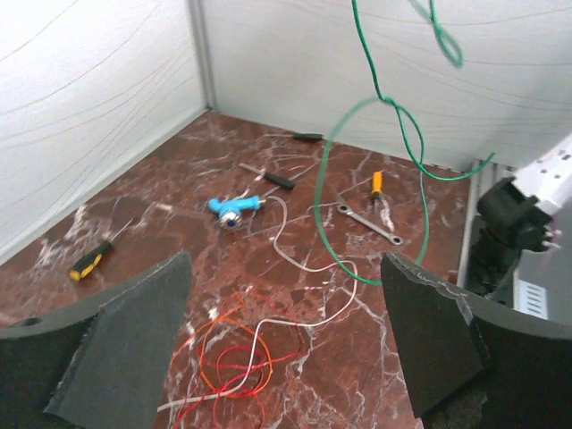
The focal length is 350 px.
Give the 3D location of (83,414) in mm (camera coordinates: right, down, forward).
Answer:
(-44, 43, 74)

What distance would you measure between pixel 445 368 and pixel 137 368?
83 mm

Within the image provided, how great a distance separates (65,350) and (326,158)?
2.513ft

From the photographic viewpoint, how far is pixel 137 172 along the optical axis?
2.495 ft

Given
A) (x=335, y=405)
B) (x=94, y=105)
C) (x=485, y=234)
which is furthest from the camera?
(x=94, y=105)

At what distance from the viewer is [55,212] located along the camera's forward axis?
66.0 cm

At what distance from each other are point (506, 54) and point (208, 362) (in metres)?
0.738

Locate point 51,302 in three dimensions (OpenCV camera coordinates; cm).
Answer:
(-35.9, 13.2, 52.6)

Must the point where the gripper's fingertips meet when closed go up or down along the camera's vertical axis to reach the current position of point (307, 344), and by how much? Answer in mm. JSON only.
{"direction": "down", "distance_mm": 160}

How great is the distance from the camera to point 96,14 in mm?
626

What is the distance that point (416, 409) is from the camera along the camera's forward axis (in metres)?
0.109

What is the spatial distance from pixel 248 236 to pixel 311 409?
30.4 cm

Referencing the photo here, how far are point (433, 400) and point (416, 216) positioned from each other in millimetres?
610

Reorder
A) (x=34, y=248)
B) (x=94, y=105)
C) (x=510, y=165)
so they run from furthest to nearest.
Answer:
(x=510, y=165) > (x=94, y=105) > (x=34, y=248)

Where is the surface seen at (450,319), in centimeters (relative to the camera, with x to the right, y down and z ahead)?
(4.0, 2.6, 8.6)

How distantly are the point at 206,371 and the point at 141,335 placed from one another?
399 millimetres

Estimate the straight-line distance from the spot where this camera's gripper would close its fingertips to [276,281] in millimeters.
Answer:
419

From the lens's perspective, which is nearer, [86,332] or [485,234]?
[86,332]

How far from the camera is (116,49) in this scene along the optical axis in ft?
2.263

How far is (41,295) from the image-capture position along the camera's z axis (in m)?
0.535

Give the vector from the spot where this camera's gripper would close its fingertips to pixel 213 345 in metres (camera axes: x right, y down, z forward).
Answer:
(-0.096, 0.161, 0.331)

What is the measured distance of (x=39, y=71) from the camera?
56.9 centimetres

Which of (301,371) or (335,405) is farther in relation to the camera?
(301,371)

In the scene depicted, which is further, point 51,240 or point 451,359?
point 51,240

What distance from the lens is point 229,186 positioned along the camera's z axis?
2.396 feet

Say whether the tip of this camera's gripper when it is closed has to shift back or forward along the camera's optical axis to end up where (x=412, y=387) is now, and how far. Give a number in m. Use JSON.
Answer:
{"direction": "back", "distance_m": 0.037}

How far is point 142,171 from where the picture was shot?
766mm
